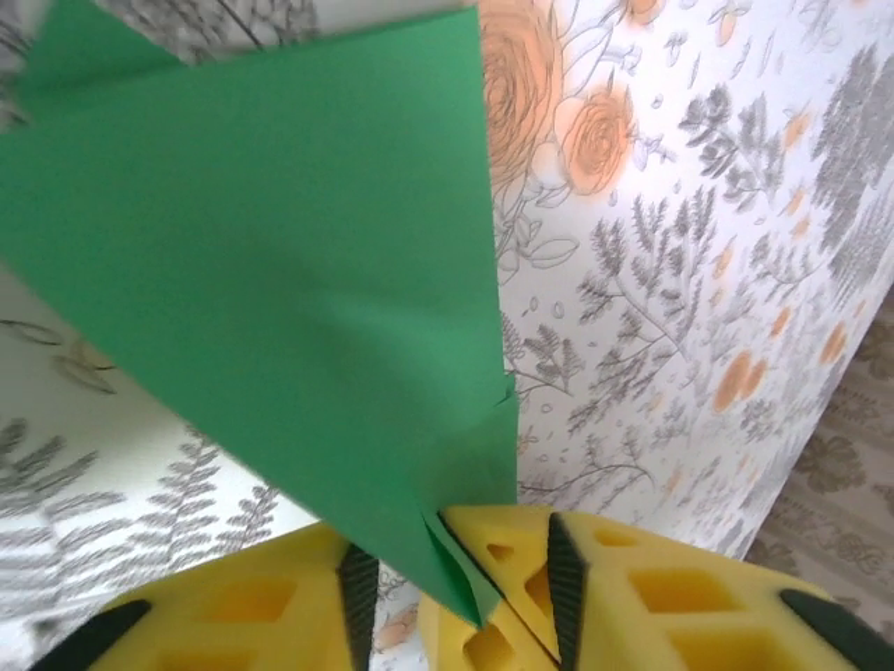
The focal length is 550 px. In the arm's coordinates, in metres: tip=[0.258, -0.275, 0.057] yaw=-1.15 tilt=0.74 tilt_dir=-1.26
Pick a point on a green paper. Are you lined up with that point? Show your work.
Green paper: pixel (259, 227)
Where the gripper would land if lowered straight down: (351, 438)
Error right in the picture: about -0.009 m
Error up in the picture: about 0.048 m
Picture right, in the arm's axes = (cos(yaw), sin(yaw)) = (cos(-1.15), sin(-1.15)) = (0.408, -0.913)
Picture up, in the arm's axes = (-sin(yaw), cos(yaw)) = (0.913, 0.408)
Move = error right * picture right + error up * picture up = -0.009 * (0.408, -0.913) + 0.048 * (0.913, 0.408) = (0.040, 0.028) m
New position = tip + move = (0.258, -0.275) + (0.040, 0.028) = (0.298, -0.247) m
Distance to move = sqrt(0.040^2 + 0.028^2) = 0.049 m
Lined up (within 0.02 m)? 0.049 >= 0.02, so no
